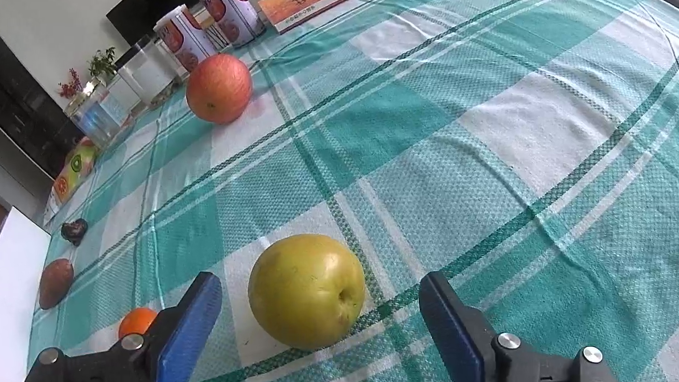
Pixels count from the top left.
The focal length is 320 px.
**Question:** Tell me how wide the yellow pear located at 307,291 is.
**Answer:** 4.7 cm

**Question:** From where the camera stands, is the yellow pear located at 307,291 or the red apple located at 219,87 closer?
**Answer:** the yellow pear

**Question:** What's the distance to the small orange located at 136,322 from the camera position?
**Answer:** 16.2 cm

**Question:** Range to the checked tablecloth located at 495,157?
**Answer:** 15.1 cm

